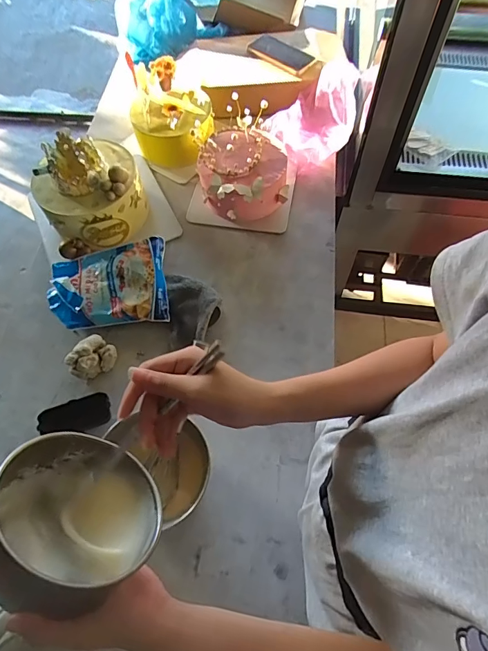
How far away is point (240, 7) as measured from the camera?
1.055m

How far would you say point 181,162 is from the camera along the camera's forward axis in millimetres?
910

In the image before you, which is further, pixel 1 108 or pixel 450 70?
pixel 1 108

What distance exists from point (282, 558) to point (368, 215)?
0.790 m

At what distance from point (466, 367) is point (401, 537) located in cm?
12.6

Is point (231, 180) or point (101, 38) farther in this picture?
point (101, 38)

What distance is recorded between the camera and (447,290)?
0.336m

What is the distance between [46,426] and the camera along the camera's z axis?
2.064ft

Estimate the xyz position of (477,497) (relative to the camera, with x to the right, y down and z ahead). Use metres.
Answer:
(0.134, 0.098, 0.232)

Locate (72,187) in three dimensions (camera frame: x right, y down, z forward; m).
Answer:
(-0.310, -0.249, 0.734)

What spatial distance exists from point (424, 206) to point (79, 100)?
1.945m

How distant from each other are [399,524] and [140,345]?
0.525 metres

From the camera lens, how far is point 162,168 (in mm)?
901

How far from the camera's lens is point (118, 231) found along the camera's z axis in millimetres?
783

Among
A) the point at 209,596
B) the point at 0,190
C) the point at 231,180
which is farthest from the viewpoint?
the point at 0,190

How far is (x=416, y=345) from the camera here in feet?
1.293

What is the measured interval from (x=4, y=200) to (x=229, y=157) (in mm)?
1415

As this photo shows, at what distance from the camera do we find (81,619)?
0.303 m

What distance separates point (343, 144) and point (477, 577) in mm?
892

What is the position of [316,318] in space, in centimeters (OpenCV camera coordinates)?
(13.4, -1.2, 75.6)

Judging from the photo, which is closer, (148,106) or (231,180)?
(231,180)

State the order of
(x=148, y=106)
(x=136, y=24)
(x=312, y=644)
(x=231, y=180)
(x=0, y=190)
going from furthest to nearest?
(x=0, y=190) > (x=136, y=24) > (x=148, y=106) > (x=231, y=180) > (x=312, y=644)

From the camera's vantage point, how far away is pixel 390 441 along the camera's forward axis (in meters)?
0.318
